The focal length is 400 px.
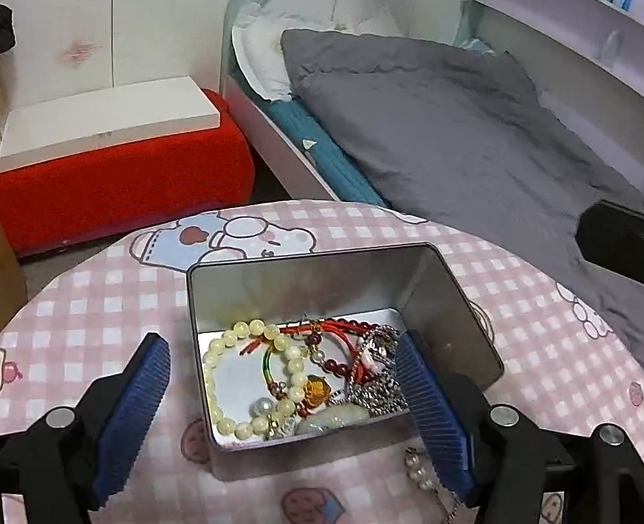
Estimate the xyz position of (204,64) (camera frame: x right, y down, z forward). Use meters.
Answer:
(-0.389, -0.665, 1.199)

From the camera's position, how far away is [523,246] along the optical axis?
0.72 m

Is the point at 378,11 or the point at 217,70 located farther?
the point at 378,11

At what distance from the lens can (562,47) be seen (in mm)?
1273

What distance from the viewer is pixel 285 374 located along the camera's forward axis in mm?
227

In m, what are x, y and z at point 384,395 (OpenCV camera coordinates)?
(0.038, 0.079, 0.226)

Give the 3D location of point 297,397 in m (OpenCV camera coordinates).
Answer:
(-0.012, 0.074, 0.212)

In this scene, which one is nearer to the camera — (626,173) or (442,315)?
(442,315)

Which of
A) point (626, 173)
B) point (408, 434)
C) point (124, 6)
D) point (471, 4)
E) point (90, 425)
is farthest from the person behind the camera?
point (471, 4)

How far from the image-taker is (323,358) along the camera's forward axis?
0.787ft

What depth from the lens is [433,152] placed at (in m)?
0.88

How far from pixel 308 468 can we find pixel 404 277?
12.8cm

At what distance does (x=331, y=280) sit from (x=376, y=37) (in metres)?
1.19

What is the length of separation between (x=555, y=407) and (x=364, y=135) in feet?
2.50

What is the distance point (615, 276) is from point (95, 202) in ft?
4.22

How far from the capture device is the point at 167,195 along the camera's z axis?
1.07m

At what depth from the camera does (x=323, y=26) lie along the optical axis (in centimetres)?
127.5

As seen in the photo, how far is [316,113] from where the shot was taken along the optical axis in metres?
1.00

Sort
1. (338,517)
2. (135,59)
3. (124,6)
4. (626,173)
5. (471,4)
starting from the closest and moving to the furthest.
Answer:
(338,517), (124,6), (135,59), (626,173), (471,4)

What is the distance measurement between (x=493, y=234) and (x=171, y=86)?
1.02 meters

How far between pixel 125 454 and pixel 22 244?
113.2 centimetres

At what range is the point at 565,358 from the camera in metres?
0.28

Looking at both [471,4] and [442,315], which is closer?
[442,315]
